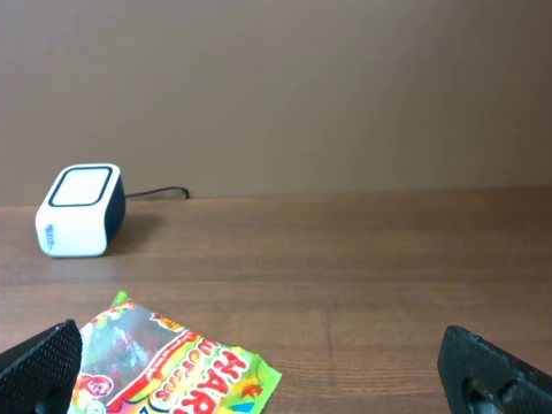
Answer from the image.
Q: What distance is there between the scanner at (81, 209) and the candy bag at (177, 368) (mm)? Roughly is fine. Leave out the unit.
A: 283
Q: Is the distance from the camera to the spot at pixel (457, 145) greater than the distance to the spot at pixel (100, 246)?
A: yes
Q: What distance separates the back wall at (154, 194) from the camera (mm)? Roughly is fine. Leave out the unit.
A: 631
Q: Camera distance of the scanner at (81, 209) (mm)? Roughly is fine. Leave out the unit.
A: 461
Q: I want to know how far the spot at pixel (335, 87) is from the camera. [mm] Roughly is fine. Leave out the unit.
A: 565
